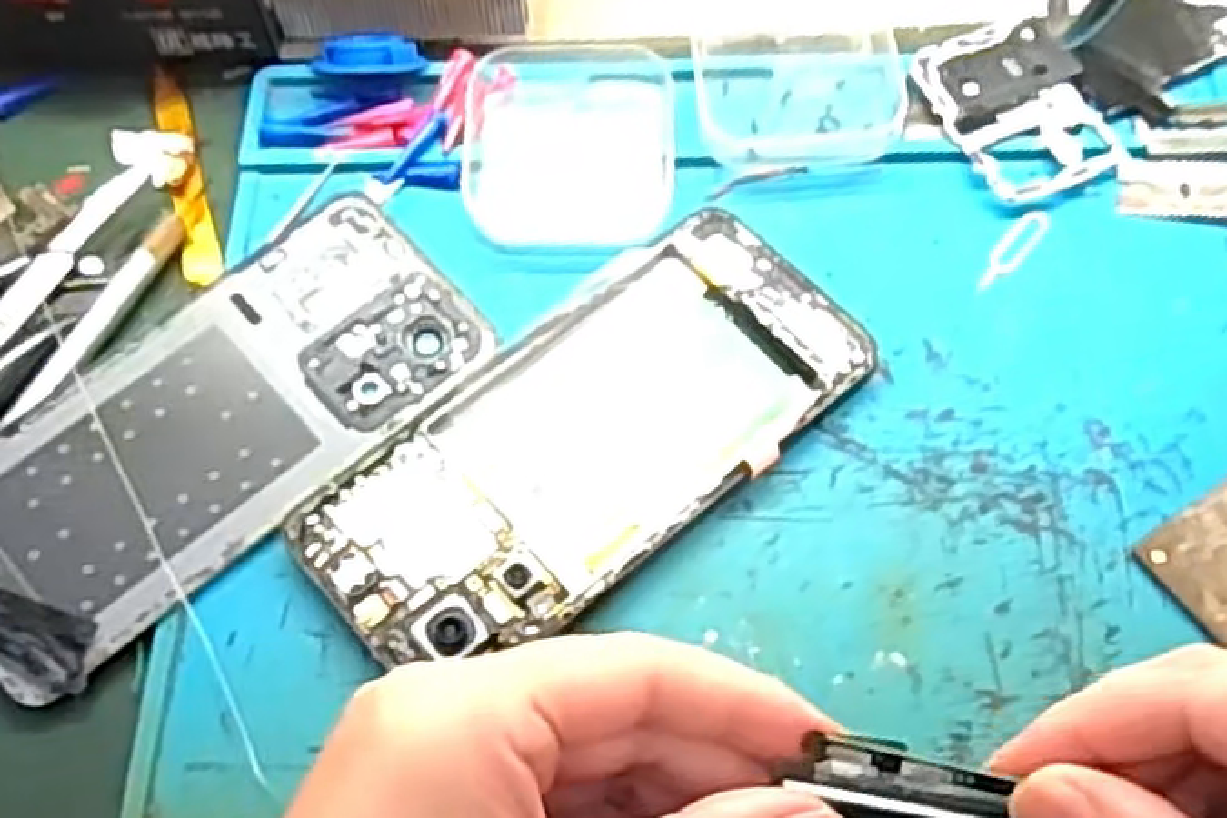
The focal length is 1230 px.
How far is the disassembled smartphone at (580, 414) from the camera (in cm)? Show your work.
Edge pixels: (358, 643), (809, 278)
True span across the view ≈ 15.9 cm
Apparent span = √((809 - 358)² + (643 - 278)²) = 580 px
Depth = focal length × true span / apparent span = 1230 × 15.9 / 580 = 33.7 cm
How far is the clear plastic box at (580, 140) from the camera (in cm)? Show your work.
Edge pixels: (459, 152), (676, 152)
True span across the view ≈ 6.6 cm
Apparent span = 676 - 459 = 217 px
Depth = focal length × true span / apparent span = 1230 × 6.6 / 217 = 37.4 cm
